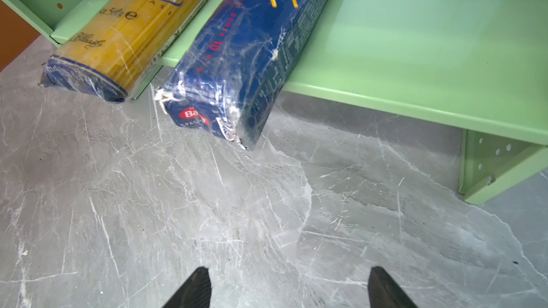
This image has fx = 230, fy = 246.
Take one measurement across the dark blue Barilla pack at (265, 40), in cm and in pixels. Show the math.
Real size ≈ 6.2 cm
Edge pixels: (212, 14), (298, 57)
Apparent size = sqrt((298 - 212)^2 + (57 - 14)^2) = 96 px
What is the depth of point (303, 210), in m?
0.258
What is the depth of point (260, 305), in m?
0.223
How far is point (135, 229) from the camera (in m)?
0.280
